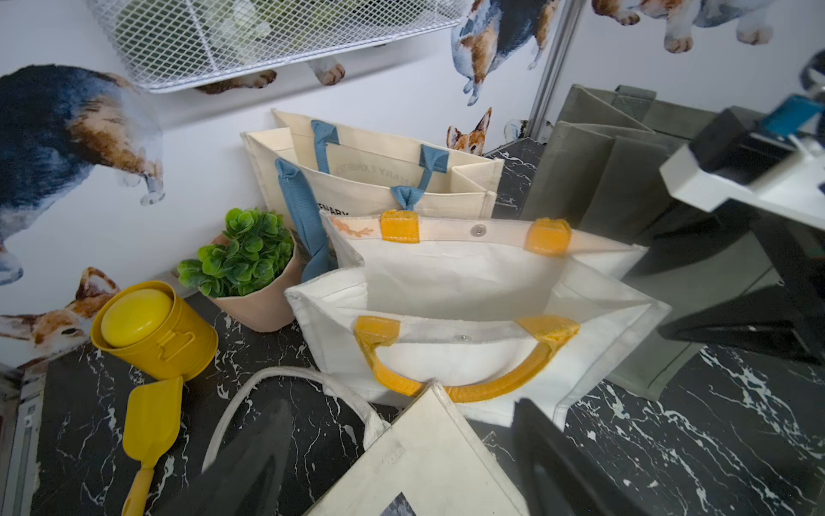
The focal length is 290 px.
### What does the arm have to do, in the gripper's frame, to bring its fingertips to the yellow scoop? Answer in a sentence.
The fingertips need to go 32.2 cm left, 25.5 cm down and 17.5 cm forward.

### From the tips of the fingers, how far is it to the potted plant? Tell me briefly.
33.3 cm, roughly.

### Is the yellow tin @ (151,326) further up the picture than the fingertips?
Yes.

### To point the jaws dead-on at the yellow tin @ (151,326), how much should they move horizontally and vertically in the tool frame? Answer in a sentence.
To center the yellow tin @ (151,326) on the tool axis, the gripper moves 30.2 cm left and 14.3 cm down.

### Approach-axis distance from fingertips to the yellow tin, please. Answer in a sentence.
The yellow tin is 20.9 cm ahead.

